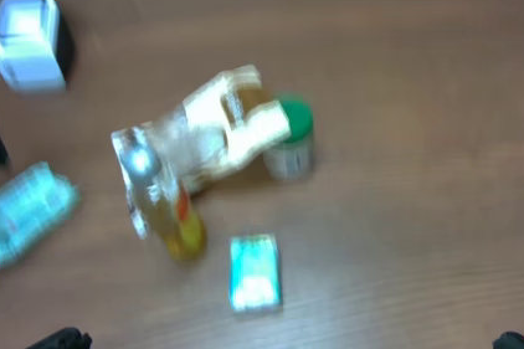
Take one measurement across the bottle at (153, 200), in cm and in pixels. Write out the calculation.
Actual size ≈ 4.9 cm
Opposite edges: (136, 211), (181, 184)
Size in pixels = √((181 − 136)² + (211 − 184)²) = 52 px
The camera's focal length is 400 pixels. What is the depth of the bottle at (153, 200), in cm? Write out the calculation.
Depth = focal length × actual size / size in pixels = 400 × 4.9 / 52 = 37.7 cm
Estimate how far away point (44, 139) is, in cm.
58.2
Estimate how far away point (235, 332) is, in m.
0.427
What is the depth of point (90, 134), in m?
0.583
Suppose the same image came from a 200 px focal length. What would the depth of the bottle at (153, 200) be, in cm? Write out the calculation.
Depth = focal length × actual size / size in pixels = 200 × 4.9 / 52 = 18.8 cm
